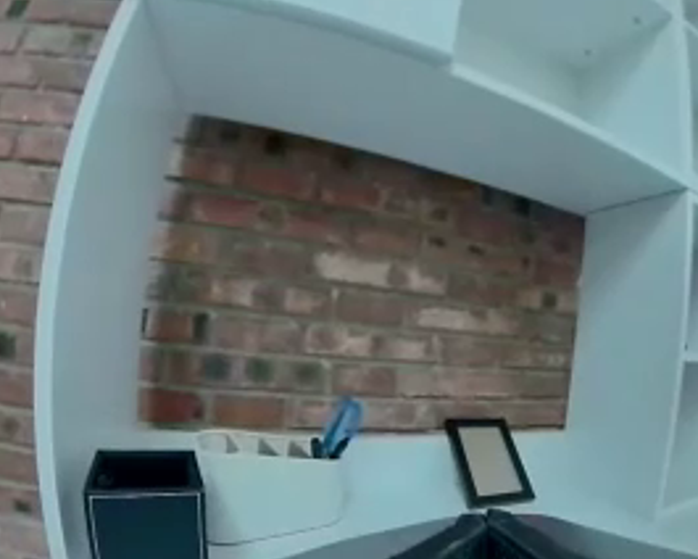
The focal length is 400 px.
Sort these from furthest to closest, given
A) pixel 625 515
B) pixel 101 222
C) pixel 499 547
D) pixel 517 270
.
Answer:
pixel 517 270 → pixel 625 515 → pixel 101 222 → pixel 499 547

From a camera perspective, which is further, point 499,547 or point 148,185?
point 148,185

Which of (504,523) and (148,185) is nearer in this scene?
(504,523)

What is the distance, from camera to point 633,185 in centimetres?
49.1

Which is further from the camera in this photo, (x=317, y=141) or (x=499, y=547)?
(x=317, y=141)

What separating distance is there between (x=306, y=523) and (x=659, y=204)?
668 millimetres

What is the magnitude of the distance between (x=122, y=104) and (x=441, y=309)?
0.530 meters

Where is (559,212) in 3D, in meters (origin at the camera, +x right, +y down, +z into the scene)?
(0.419, -0.146, 0.728)

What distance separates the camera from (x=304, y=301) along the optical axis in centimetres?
63.2

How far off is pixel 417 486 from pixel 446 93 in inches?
21.28

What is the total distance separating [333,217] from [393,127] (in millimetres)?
188

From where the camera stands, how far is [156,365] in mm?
587

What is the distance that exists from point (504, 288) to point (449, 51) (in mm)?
466

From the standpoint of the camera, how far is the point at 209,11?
0.336 metres

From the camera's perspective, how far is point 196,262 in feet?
1.991

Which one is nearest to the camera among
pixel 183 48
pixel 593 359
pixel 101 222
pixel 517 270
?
pixel 101 222

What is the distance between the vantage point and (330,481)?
1.466ft

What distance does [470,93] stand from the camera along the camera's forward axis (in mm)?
391

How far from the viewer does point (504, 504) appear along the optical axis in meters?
0.480

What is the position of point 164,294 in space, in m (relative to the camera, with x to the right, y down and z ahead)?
(-0.272, 0.018, 0.596)

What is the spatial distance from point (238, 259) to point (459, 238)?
0.366m

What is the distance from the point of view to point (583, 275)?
638 millimetres

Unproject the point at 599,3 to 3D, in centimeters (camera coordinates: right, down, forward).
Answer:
(37.9, -47.8, 51.0)
